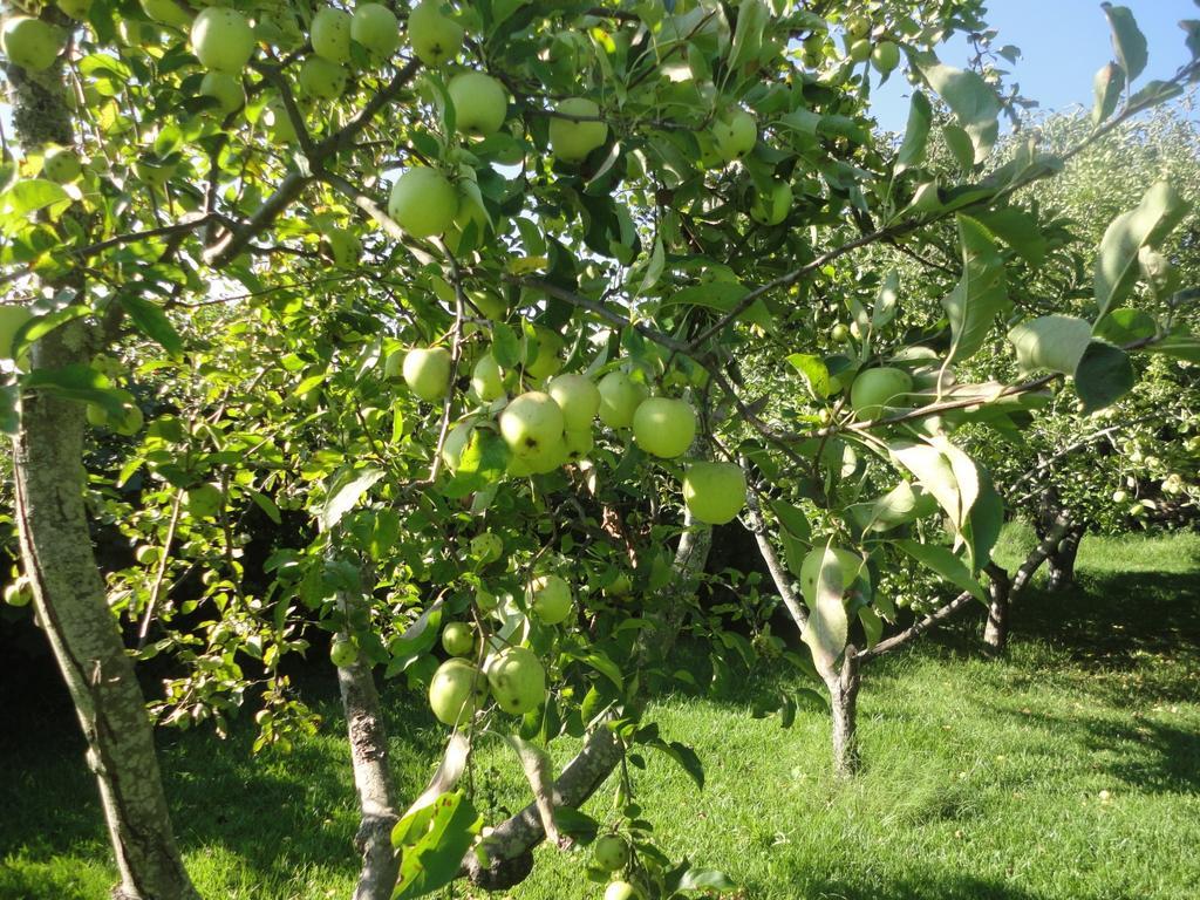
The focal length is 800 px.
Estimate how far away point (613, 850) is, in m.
1.86
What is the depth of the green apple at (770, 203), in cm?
129.3
